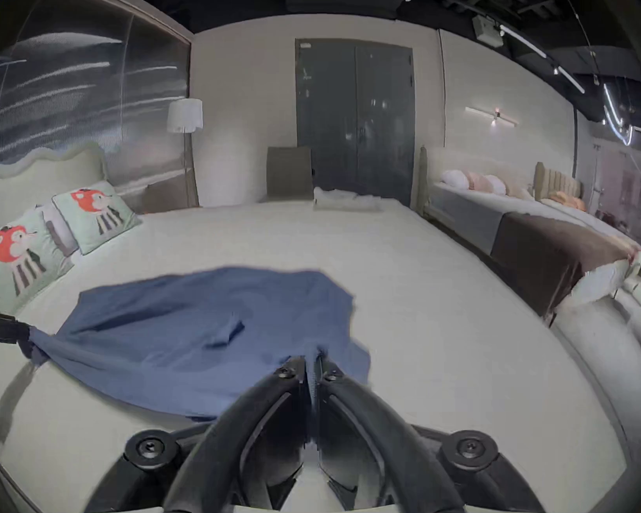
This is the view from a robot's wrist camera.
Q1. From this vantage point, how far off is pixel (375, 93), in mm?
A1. about 2179 millimetres

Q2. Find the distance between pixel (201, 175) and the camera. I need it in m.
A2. about 2.454 metres

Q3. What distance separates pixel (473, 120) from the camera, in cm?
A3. about 220.7 centimetres

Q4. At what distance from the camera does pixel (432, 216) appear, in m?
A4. about 2.435 metres

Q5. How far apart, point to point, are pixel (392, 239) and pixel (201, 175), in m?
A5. about 2.691 metres

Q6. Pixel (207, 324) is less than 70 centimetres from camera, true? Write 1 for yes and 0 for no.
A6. 1

